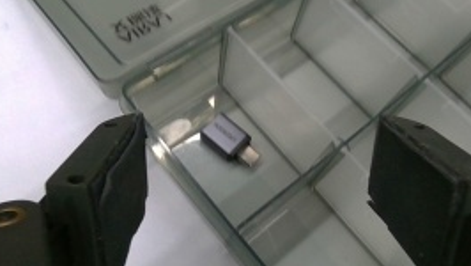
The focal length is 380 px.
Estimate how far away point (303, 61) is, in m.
0.198
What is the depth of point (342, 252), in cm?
16.0
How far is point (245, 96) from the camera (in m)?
0.172
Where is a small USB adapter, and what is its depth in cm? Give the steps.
Pixel: (225, 137)
Endpoints: (209, 124), (256, 162)
Apparent size = √((256 − 209)² + (162 − 124)²) = 60 px
Physical size ≈ 2.6 cm
Distance from the camera = focal length × physical size / apparent size = 380 × 2.6 / 60 = 16.5 cm
